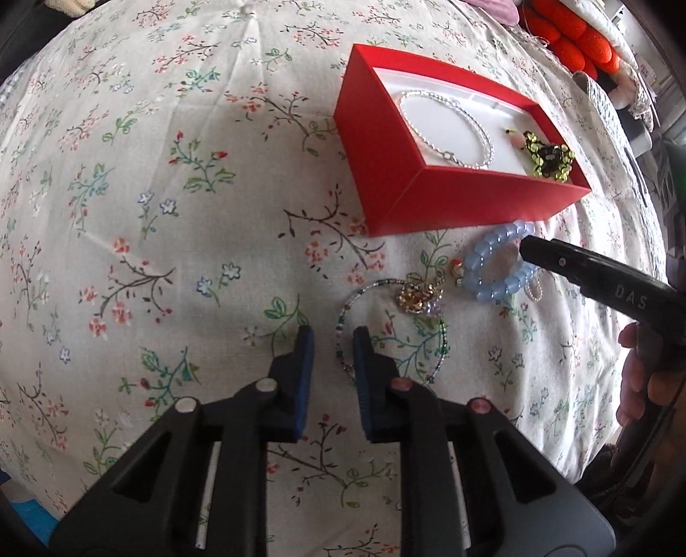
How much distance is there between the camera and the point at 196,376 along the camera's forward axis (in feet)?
0.334

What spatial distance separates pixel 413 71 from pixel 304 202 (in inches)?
4.31

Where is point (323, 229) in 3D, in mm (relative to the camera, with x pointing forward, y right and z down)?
(130, -4, -20)

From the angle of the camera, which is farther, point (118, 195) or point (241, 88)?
point (241, 88)

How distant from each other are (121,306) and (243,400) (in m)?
0.086

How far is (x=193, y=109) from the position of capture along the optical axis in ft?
0.433

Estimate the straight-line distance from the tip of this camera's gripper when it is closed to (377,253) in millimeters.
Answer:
50

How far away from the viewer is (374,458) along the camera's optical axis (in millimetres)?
103

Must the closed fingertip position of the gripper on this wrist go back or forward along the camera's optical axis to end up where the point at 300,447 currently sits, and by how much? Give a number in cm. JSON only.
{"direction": "back", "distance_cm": 3.1}

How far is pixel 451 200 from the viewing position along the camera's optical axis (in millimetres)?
108

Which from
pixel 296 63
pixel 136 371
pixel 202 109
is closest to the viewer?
pixel 136 371

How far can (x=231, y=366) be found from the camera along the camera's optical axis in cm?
10.7

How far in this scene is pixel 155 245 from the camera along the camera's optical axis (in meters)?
0.109

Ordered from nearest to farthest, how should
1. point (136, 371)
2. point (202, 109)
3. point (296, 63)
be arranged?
point (136, 371), point (202, 109), point (296, 63)

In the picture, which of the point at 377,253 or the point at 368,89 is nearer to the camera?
the point at 368,89

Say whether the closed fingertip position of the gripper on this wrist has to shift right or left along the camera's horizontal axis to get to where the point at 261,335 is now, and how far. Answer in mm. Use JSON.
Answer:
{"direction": "left", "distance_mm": 32}

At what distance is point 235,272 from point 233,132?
8.5cm

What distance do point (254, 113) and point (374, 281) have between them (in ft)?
0.410

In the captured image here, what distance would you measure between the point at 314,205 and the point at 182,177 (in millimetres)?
75

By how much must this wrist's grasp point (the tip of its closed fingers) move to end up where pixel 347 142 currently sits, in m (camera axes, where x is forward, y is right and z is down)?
(0.010, 0.010, -0.108)

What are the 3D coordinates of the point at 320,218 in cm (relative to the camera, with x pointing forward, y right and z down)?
(13.1, -0.6, -2.6)

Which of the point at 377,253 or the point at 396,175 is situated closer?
the point at 396,175

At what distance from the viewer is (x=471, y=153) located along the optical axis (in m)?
0.121

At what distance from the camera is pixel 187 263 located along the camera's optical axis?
11.2cm

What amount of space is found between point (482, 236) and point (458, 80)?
0.110m

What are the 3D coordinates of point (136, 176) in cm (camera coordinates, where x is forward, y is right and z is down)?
(11.5, -11.3, -5.4)

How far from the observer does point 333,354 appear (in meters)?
0.118
